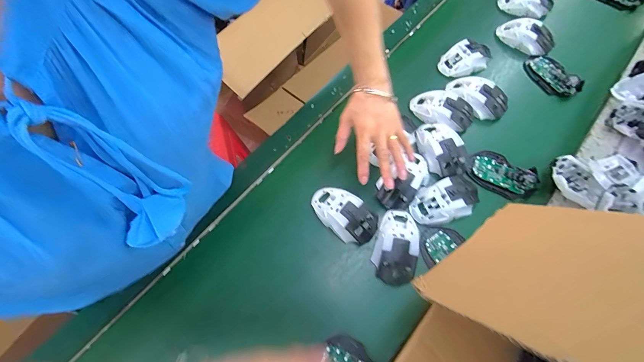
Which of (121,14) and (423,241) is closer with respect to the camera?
(121,14)

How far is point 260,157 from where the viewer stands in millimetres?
547

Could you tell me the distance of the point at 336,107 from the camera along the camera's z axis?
0.603 meters

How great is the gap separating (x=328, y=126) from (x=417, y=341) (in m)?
0.405

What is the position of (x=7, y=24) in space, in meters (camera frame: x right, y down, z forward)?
(-0.147, -0.074, 0.140)

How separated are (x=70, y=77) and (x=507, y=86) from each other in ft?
2.395

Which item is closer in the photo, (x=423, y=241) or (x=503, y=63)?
(x=423, y=241)

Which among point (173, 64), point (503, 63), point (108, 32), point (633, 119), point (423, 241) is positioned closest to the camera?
point (108, 32)

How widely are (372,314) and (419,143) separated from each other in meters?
0.300

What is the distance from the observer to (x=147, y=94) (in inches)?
7.86

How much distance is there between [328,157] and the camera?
580mm

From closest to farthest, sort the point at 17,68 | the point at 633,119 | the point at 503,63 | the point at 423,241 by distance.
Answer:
the point at 17,68 → the point at 423,241 → the point at 633,119 → the point at 503,63

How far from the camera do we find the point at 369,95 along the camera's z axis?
45.5cm

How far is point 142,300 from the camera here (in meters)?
0.448

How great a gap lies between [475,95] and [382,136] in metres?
0.246

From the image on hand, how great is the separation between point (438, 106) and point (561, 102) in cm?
25.3

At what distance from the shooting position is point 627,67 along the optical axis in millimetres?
595

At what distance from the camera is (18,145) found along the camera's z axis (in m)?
0.164

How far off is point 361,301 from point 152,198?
12.62 inches

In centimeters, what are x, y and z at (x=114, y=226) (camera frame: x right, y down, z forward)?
(-16.2, 3.5, 23.4)

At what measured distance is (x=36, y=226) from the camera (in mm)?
180

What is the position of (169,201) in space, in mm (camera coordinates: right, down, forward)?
(-133, 18, 261)

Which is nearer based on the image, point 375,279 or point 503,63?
point 375,279
